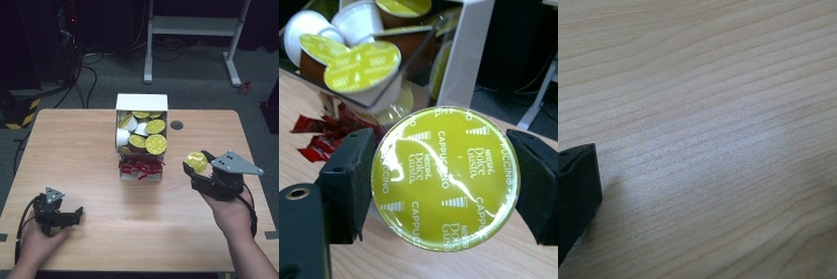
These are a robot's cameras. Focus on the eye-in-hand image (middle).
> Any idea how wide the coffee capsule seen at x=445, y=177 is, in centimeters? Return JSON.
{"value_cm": 4.6}
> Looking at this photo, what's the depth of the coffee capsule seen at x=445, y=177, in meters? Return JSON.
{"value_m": 0.076}
